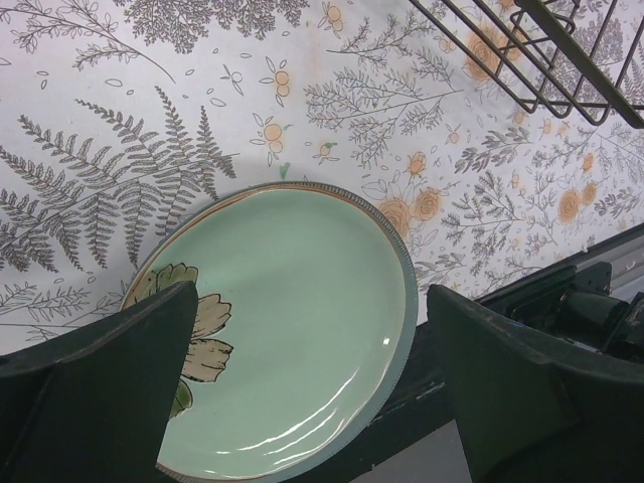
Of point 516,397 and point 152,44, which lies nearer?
point 516,397

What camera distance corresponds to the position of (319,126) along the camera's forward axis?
28.8 centimetres

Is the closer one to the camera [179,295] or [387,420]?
[179,295]

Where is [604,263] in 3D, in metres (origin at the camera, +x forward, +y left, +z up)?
(0.513, -0.382, -0.024)

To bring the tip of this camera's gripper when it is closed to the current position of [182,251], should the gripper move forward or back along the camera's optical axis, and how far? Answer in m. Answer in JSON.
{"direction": "forward", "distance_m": 0.059}

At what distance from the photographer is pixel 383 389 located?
0.312m

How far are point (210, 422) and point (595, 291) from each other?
0.503 meters

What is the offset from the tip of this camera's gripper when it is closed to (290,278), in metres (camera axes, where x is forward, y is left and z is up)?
(0.116, 0.015, -0.004)

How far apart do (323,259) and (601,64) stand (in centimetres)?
40.7

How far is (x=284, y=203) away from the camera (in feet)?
0.772

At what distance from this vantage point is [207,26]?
0.239 meters

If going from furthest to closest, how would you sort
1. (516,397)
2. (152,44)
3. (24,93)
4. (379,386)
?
(379,386)
(152,44)
(24,93)
(516,397)

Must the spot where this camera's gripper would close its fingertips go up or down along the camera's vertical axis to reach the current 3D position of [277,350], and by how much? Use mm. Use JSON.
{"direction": "down", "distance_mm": 56}

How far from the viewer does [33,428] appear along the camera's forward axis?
0.065 meters

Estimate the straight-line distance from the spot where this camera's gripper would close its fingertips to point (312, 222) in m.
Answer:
0.104

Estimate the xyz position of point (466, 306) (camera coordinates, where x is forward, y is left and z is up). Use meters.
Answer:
(0.115, -0.044, -0.018)

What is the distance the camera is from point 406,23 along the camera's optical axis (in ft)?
0.996

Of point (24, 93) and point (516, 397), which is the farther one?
point (24, 93)

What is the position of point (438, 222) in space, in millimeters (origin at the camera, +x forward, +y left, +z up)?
(363, -114, 21)

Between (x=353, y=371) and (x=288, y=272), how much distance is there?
0.099 metres

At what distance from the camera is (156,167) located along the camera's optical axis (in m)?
0.243

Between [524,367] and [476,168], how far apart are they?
0.326 m

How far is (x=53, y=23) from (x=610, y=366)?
27.1 centimetres

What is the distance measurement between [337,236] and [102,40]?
177mm

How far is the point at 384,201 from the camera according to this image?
0.330 m

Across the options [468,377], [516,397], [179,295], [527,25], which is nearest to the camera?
[516,397]

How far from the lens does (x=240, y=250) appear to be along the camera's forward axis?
0.782 feet
